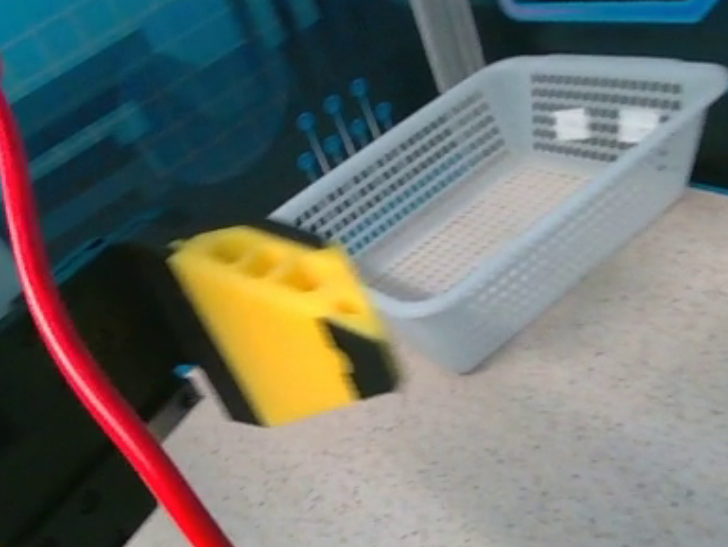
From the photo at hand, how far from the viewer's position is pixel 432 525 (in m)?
0.488

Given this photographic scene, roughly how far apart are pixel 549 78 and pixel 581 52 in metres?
0.038

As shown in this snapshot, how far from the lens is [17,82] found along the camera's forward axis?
2.114 feet

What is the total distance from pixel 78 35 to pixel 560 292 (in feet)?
1.574

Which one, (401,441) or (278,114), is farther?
(278,114)

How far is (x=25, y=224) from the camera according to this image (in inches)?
2.52

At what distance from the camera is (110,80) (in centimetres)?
68.9

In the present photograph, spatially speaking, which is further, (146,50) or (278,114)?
(278,114)

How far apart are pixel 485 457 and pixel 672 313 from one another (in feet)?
0.597

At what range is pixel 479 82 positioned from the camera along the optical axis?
0.797m

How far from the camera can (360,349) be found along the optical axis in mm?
161

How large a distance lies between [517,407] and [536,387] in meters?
0.023

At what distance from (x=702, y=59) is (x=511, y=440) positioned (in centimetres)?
35.9

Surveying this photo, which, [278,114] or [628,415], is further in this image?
[278,114]

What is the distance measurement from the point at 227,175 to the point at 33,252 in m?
0.734

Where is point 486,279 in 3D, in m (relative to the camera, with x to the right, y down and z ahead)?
(0.082, 0.005, 0.517)

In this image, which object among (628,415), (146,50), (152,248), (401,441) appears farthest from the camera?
(146,50)

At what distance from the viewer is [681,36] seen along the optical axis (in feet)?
2.150

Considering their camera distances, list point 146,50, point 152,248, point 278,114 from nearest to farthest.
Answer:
point 152,248 → point 146,50 → point 278,114

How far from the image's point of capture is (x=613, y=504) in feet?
1.509

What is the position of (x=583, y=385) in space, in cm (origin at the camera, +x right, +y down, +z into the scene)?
(15.6, 8.1, 54.8)

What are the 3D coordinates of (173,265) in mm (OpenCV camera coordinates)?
(-48, -2, 181)

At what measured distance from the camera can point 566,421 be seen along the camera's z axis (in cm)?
52.6
